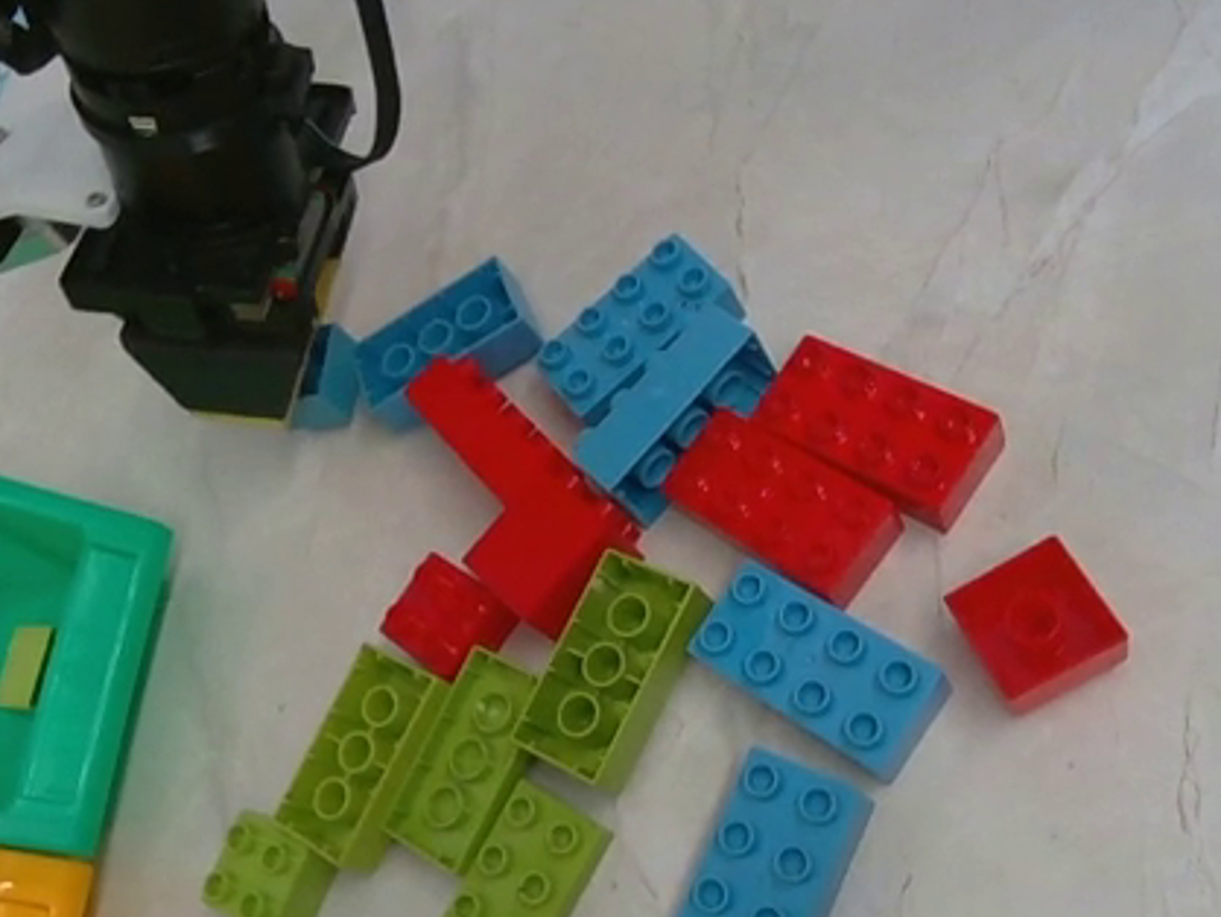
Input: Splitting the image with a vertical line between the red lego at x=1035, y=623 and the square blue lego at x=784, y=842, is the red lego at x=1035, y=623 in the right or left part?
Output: right
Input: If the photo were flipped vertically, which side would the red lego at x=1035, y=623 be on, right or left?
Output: right
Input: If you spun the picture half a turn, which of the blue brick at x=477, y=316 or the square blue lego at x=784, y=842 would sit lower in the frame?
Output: the blue brick
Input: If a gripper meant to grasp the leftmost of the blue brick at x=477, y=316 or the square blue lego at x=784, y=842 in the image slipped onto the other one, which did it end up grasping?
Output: the square blue lego
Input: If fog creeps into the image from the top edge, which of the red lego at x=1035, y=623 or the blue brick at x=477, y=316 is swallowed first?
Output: the blue brick
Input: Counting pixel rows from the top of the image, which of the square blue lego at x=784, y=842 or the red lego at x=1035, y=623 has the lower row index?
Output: the red lego
